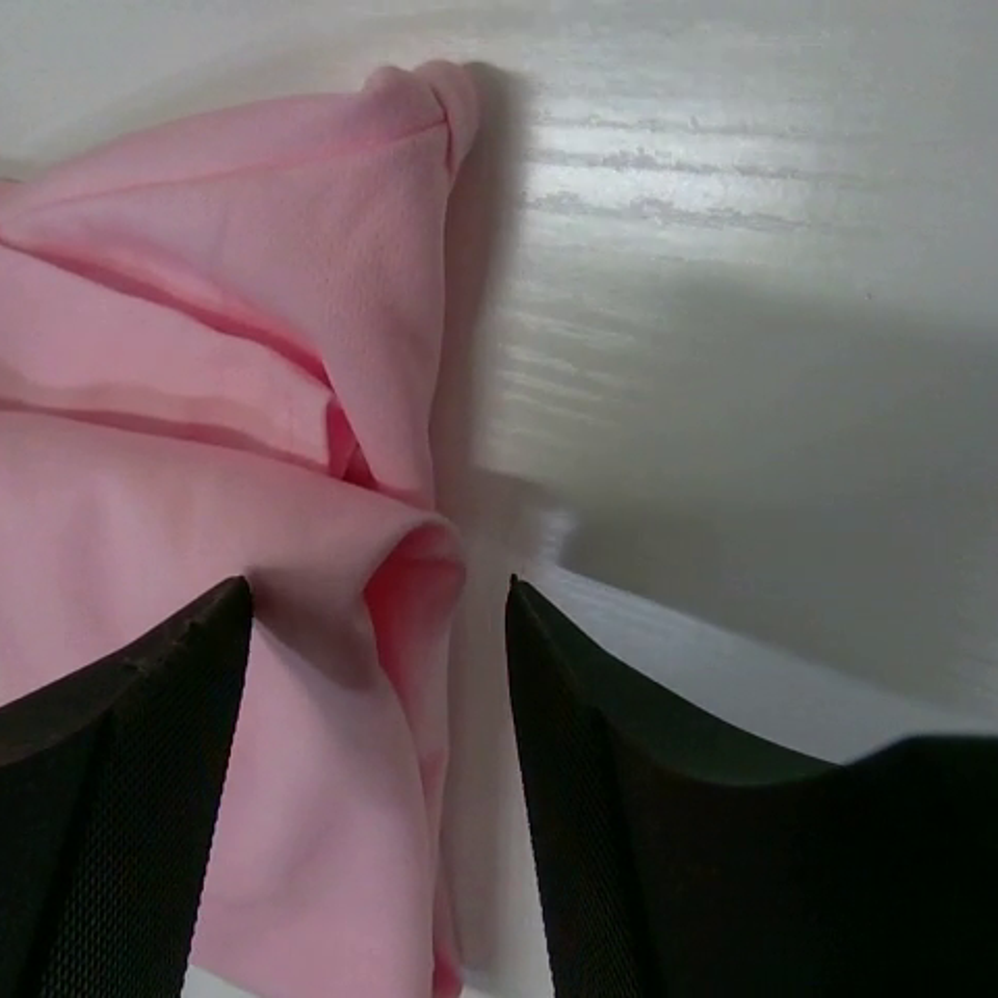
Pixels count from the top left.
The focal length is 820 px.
**On which side, left or right, of the fingers is the pink cloth at [127, 379]?**
Left.

**If the end effector travels 0.04 metres straight along where it's pointed, does it stop short of the pink cloth at [127, 379]? Write 1 for yes and 0 for no.**
1

